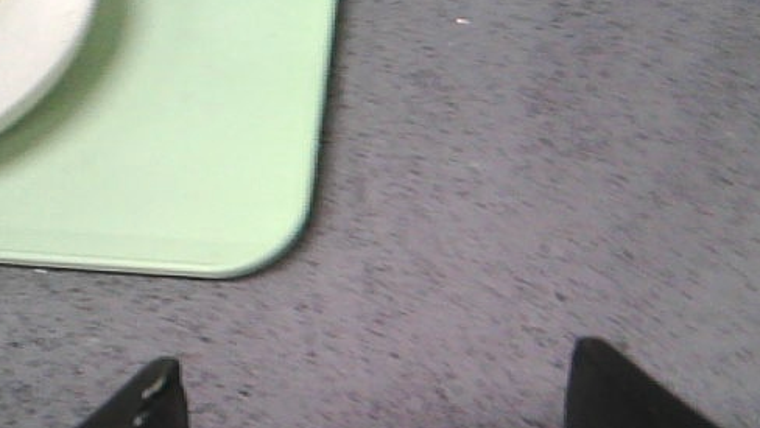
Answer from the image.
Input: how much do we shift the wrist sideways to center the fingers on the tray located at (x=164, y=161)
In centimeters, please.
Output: left by 9.1 centimeters
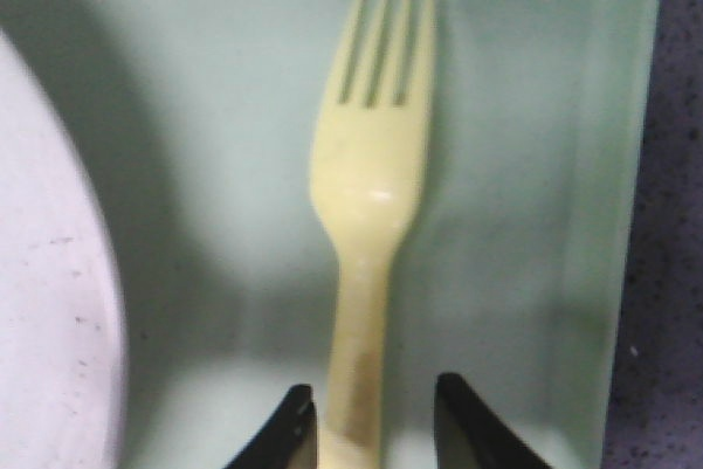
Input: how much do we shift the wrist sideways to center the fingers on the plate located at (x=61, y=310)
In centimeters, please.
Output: left by 7.1 centimeters
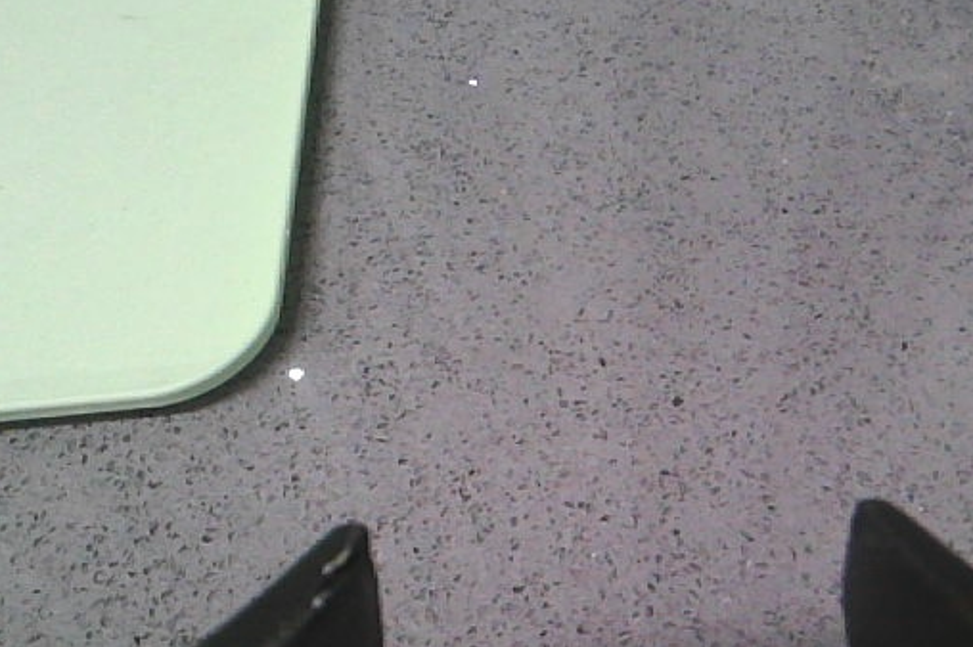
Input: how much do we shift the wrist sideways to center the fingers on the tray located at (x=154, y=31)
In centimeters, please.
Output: left by 19.0 centimeters
